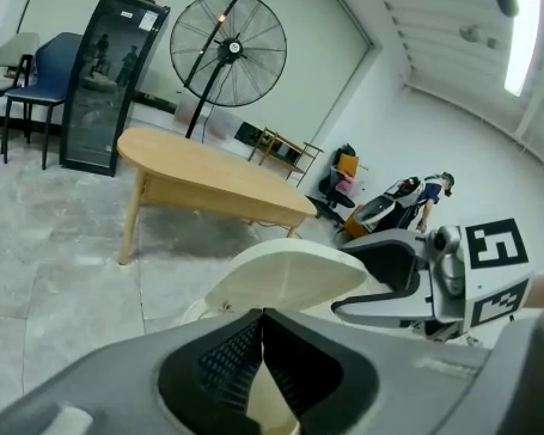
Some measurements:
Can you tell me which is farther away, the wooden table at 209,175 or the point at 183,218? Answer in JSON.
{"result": "point at 183,218"}
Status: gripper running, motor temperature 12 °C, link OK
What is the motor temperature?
12 °C
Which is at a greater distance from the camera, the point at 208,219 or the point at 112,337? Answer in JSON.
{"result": "point at 208,219"}
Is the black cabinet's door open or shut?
The black cabinet's door is shut.
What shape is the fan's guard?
Round
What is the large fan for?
Moving air to cool the room
